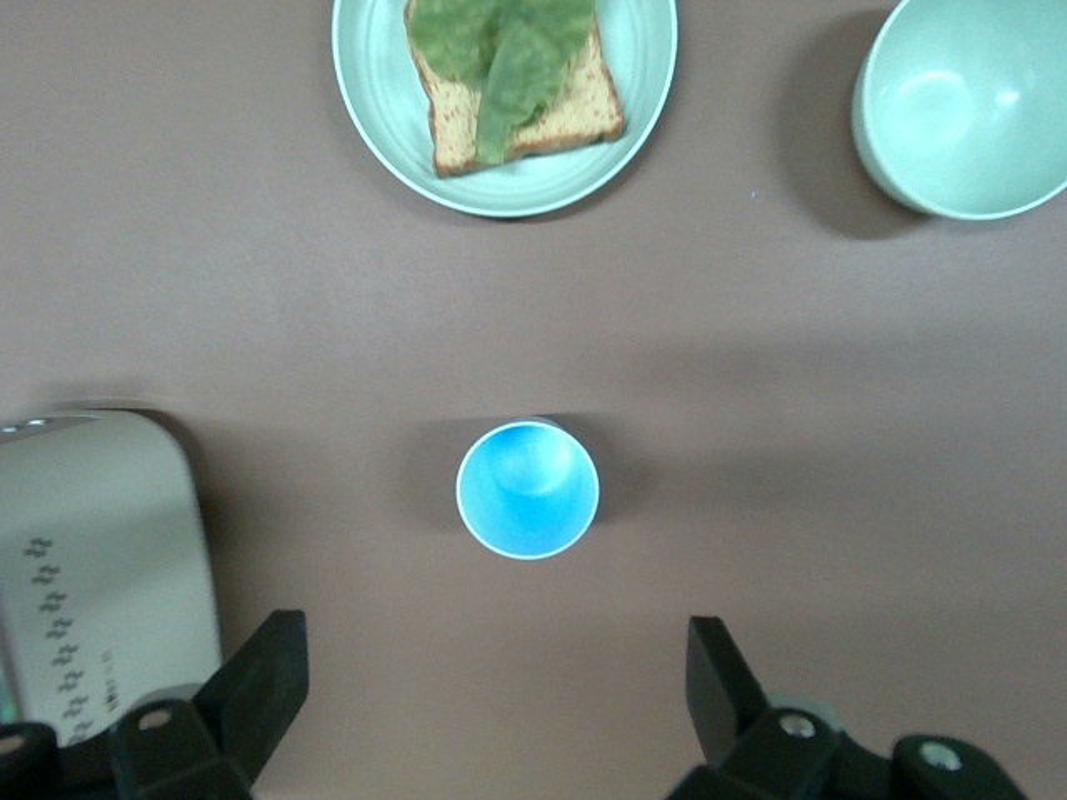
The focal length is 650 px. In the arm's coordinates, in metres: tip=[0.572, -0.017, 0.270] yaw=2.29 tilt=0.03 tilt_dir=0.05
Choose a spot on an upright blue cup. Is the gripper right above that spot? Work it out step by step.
Upright blue cup: pixel (529, 487)
Where the gripper would land: (530, 458)
Error right in the picture ≈ -0.002 m
Error up in the picture ≈ -0.020 m
Picture right, in the arm's axes = (cos(yaw), sin(yaw)) = (cos(2.29), sin(2.29)) = (-0.659, 0.752)
Picture up, in the arm's axes = (-sin(yaw), cos(yaw)) = (-0.752, -0.659)
Move = error right * picture right + error up * picture up = -0.002 * (-0.659, 0.752) + (-0.020) * (-0.752, -0.659) = (0.016, 0.012) m
New position = tip + move = (0.572, -0.017) + (0.016, 0.012) = (0.588, -0.005) m
Distance to move = sqrt(0.016^2 + 0.012^2) = 0.02000 m
Lined up (within 0.02 m)? 0.02000 >= 0.02, so no
